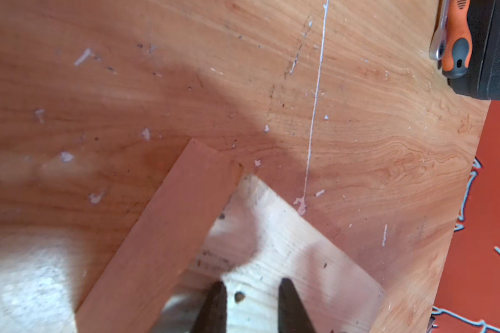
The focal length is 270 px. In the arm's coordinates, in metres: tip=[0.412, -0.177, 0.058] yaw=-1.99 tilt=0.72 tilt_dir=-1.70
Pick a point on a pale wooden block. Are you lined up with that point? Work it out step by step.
Pale wooden block: at (276, 236)
Where the gripper would land, going straight down: (240, 284)
Gap right in the image: about 0.018 m
Gap up in the image: about 0.010 m
Image right, in the arm's axes = (cos(yaw), sin(yaw)) = (cos(-1.99), sin(-1.99)) = (-0.407, -0.913)
Image up, in the arm's axes = (-sin(yaw), cos(yaw)) = (0.913, -0.407)
Move = gap right * image right + gap up * image up = 0.018 * (-0.407, -0.913) + 0.010 * (0.913, -0.407) = (0.002, -0.021) m
Target = tip + move = (0.412, -0.177) + (0.002, -0.021) = (0.414, -0.198) m
Distance to move = sqrt(0.002^2 + (-0.021)^2) = 0.021 m
Lined up (within 0.02 m)? 0.021 >= 0.02, so no
